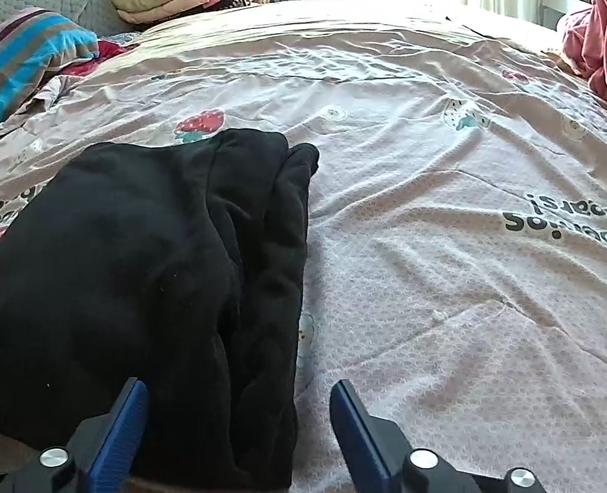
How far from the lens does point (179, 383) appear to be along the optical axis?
10.7 centimetres

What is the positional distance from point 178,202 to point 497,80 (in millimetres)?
461

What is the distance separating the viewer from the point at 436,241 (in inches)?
8.59

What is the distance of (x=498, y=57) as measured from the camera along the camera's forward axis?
51.6cm

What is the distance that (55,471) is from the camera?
51 mm

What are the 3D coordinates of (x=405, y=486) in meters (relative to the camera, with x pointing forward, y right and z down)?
(0.065, 0.025, 0.051)

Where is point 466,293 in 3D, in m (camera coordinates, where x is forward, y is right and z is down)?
(0.184, 0.091, 0.023)

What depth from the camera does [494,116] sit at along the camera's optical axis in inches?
13.78

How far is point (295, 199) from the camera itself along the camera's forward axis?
0.607 feet

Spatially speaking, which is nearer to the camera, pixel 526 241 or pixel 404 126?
pixel 526 241

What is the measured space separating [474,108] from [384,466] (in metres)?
0.40

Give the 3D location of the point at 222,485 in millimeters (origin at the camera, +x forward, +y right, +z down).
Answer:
(108, -26, 86)

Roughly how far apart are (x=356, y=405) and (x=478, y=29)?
3.783 ft

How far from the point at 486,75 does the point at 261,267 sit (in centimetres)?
47.2

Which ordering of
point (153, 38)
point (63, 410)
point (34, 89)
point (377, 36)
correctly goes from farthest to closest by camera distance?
point (153, 38)
point (34, 89)
point (377, 36)
point (63, 410)

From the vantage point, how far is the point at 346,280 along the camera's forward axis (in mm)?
201

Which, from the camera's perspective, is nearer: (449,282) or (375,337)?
(375,337)

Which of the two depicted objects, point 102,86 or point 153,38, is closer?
point 102,86

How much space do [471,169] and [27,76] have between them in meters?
0.93

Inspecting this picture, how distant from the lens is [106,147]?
262mm

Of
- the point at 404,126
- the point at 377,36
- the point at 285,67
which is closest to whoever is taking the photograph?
the point at 404,126

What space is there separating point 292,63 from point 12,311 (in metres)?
0.51

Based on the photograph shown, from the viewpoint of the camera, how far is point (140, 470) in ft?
0.36
